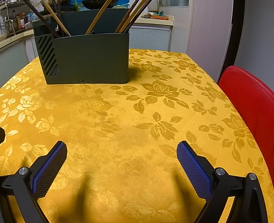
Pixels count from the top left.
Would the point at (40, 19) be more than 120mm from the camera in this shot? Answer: yes
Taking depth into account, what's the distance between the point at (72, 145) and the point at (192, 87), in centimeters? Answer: roughly 28.6cm
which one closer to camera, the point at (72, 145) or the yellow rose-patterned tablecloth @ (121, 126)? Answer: The point at (72, 145) is in front.
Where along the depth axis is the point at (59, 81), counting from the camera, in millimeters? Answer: 284mm from the camera.
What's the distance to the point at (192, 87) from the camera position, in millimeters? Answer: The depth is 312mm.
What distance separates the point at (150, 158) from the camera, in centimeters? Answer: It's about 17.0cm away.
